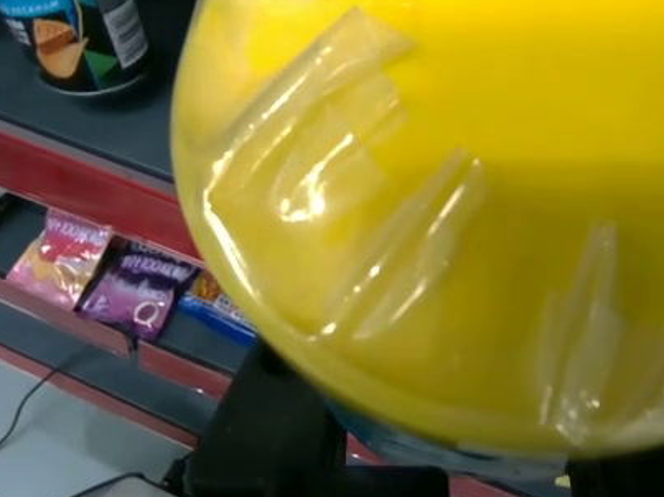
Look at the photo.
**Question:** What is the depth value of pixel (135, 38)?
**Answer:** Maybe 33.0cm.

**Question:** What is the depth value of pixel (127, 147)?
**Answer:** Maybe 33.5cm.

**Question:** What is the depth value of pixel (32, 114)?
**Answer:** Maybe 35.6cm.

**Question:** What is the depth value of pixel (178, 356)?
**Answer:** Maybe 70.3cm.

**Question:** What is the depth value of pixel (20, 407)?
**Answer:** Maybe 120.4cm.

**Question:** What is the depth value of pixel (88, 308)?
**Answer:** Maybe 74.2cm.

